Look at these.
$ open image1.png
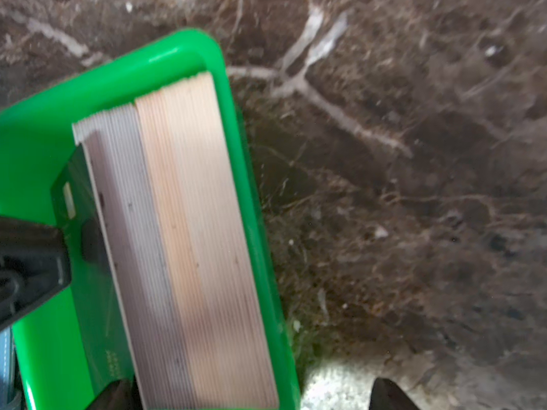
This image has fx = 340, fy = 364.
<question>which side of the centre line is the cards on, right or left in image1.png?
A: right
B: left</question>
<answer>B</answer>
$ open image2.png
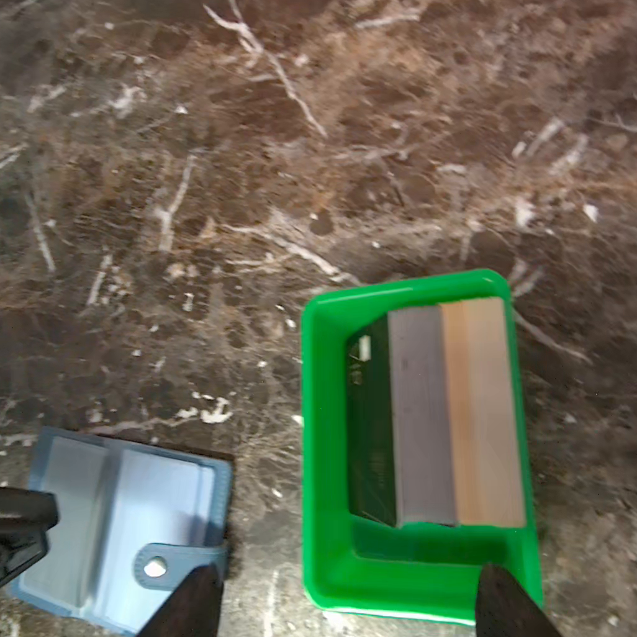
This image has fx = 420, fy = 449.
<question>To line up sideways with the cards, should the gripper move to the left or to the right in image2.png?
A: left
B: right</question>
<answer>B</answer>
